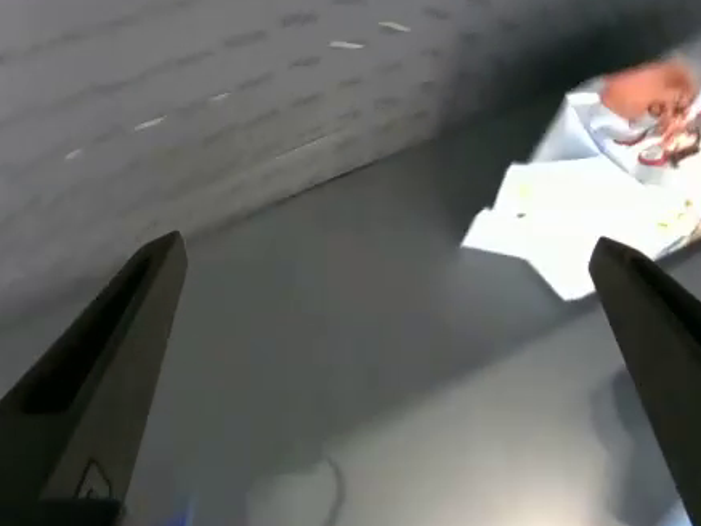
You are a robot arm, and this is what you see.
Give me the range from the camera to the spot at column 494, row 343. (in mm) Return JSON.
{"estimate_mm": 311}
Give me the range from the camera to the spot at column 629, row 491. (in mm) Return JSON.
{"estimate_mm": 280}
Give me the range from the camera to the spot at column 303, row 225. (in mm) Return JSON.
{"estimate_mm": 333}
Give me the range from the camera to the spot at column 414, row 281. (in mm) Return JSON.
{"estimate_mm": 324}
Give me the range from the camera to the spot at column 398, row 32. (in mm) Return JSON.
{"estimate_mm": 269}
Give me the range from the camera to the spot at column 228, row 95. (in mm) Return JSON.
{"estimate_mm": 249}
